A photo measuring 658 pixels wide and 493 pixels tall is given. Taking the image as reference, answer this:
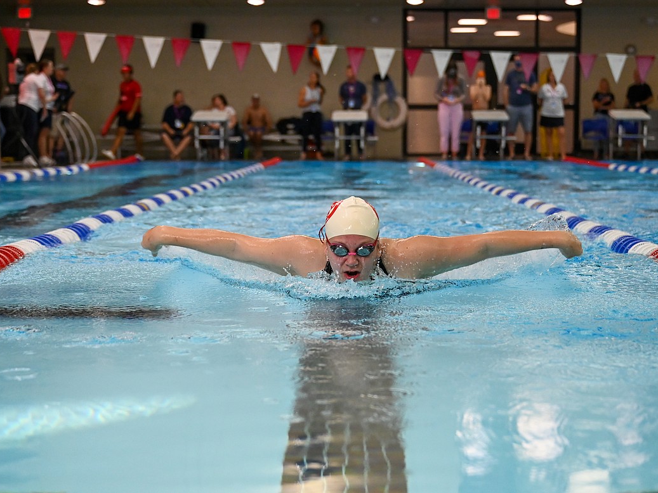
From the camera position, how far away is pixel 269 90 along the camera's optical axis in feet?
62.9

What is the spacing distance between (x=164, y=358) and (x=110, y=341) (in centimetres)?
35

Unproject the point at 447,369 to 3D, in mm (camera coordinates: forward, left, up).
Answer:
(2768, -396, -410)

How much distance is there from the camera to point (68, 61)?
1915cm

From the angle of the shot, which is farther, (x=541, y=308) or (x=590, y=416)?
(x=541, y=308)

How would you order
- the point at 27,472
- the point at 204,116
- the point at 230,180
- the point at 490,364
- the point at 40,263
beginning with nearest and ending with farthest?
the point at 27,472
the point at 490,364
the point at 40,263
the point at 230,180
the point at 204,116

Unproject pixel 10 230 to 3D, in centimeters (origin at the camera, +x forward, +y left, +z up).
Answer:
(630, 240, 12)

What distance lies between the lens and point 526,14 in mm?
18623

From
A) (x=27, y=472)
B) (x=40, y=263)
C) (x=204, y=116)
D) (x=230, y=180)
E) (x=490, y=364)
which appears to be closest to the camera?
(x=27, y=472)

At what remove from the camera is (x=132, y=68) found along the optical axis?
17.0m

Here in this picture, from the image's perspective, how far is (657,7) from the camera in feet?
61.5

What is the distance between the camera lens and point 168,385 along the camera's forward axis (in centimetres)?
264

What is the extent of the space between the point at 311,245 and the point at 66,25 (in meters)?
16.9

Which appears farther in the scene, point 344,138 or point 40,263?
point 344,138

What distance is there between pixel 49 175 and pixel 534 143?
1159 cm

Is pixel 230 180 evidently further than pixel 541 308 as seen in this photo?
Yes

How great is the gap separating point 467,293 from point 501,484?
2155mm

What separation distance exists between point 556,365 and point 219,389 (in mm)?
1122

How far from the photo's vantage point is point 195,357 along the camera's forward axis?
9.69ft

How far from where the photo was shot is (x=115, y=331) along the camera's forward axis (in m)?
3.33

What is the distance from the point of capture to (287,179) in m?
12.0

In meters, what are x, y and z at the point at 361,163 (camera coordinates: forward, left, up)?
(15.80, -0.63, 1.58)

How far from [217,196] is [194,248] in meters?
5.30
